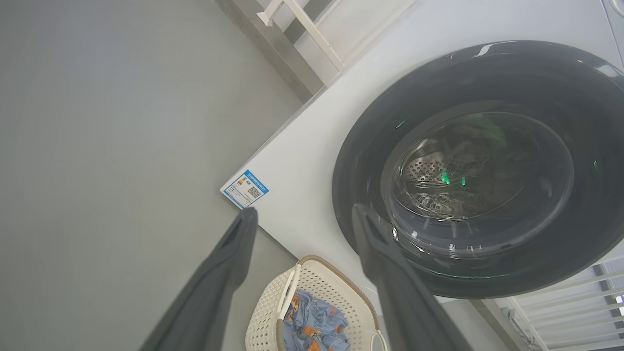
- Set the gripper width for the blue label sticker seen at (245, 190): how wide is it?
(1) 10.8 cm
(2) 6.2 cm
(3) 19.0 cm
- (2)
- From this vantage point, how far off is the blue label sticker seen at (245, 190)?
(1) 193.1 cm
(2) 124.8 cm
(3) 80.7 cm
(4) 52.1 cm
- (4)
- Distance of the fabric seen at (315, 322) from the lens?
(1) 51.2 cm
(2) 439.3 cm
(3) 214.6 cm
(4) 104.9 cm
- (1)
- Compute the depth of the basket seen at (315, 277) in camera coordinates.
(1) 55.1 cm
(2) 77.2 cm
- (1)
